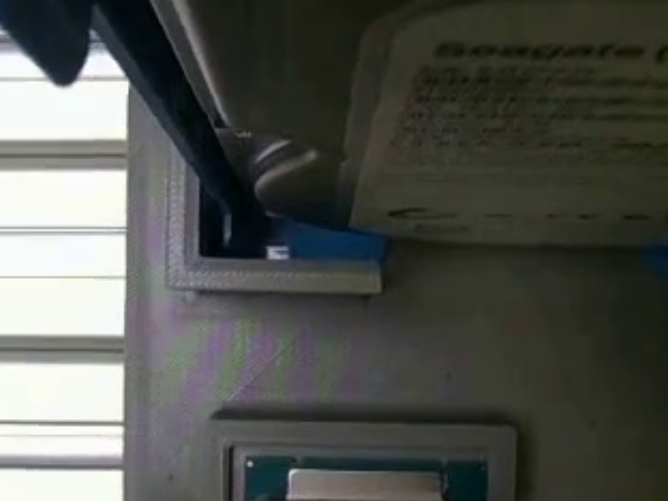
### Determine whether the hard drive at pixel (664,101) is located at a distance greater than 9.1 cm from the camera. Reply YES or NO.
NO.

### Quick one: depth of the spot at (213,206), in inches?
5.2

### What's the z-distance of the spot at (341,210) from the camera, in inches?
4.8

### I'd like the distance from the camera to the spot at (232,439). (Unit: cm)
15.4

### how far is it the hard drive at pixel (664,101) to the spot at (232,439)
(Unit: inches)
4.3

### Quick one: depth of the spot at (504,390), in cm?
16.5

